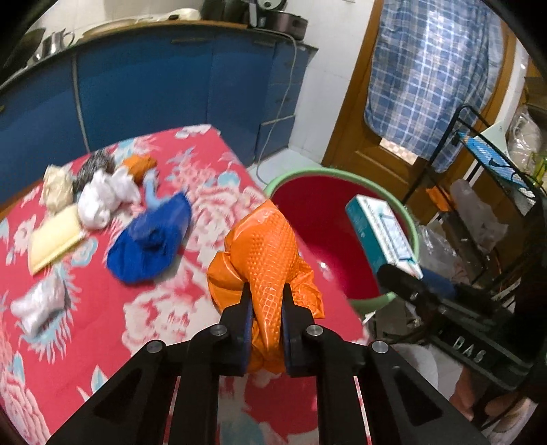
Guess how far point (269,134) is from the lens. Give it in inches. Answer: Approx. 45.2 in.
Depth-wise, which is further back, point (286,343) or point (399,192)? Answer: Point (399,192).
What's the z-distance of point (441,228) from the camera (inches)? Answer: Approx. 22.7 in.
